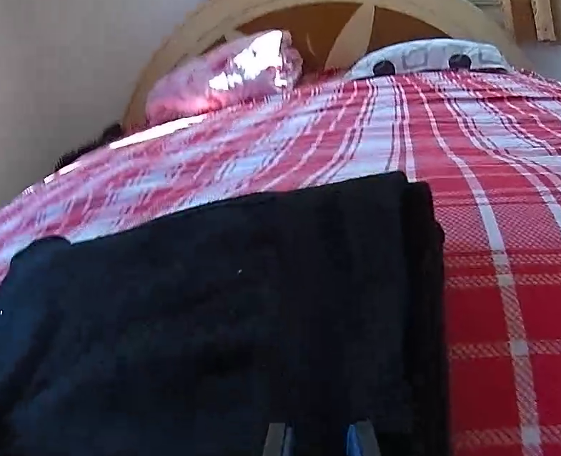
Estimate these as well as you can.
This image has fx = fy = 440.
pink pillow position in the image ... 232,71
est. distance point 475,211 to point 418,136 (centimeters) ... 34.2
